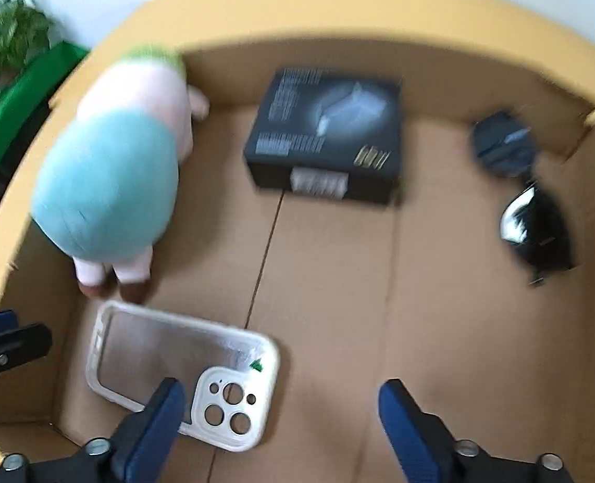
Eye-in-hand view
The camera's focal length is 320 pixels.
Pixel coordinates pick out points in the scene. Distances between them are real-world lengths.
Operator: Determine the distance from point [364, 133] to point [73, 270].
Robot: Measured point to point, point [364, 133] and point [73, 270] are 251 mm apart.
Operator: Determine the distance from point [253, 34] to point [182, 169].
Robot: Measured point to point, point [253, 34] and point [182, 169] are 137 mm apart.
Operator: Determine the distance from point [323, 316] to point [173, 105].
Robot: Measured point to point, point [323, 316] and point [173, 105] are 178 mm apart.
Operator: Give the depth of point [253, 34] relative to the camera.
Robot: In camera coordinates, point [253, 34] has a depth of 229 mm.
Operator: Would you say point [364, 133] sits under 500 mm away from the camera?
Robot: yep
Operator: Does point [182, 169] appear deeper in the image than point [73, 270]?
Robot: yep
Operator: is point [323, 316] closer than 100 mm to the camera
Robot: nope
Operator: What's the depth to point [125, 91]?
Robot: In this image, the depth of point [125, 91] is roughly 180 mm.
